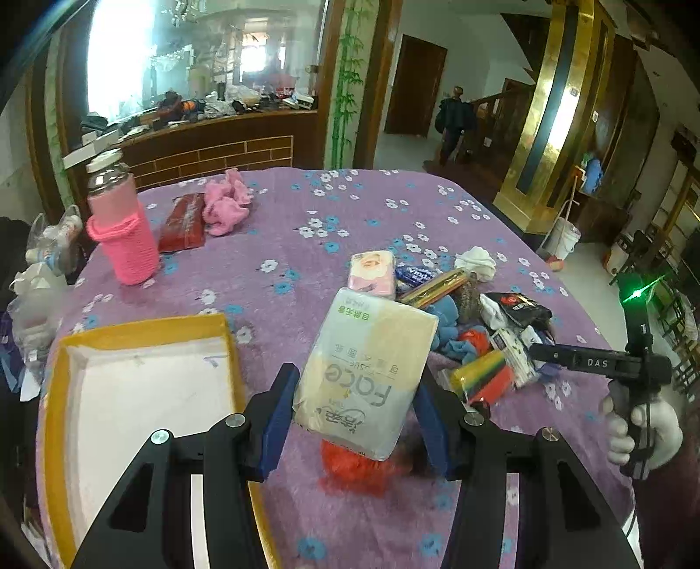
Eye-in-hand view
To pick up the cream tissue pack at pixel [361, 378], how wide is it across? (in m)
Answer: Just about 0.04 meters.
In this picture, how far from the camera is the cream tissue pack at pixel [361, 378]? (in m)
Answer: Roughly 0.10 meters from the viewpoint.
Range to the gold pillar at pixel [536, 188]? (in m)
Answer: Close to 1.74 meters.
